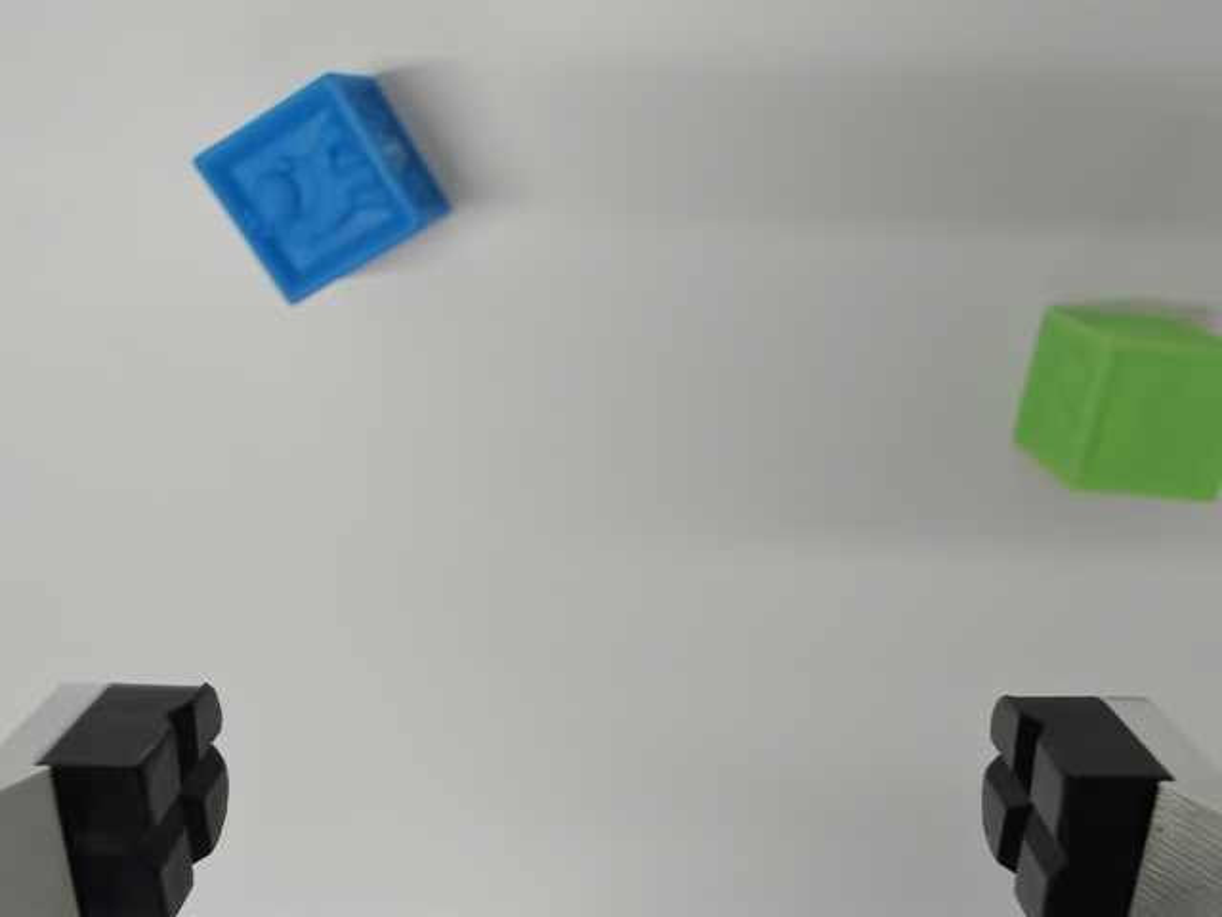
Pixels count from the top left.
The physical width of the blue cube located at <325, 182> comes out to 6.8 cm.
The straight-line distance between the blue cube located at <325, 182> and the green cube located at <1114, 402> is 27.4 cm.
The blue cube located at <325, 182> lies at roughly 31.5 cm from the camera.
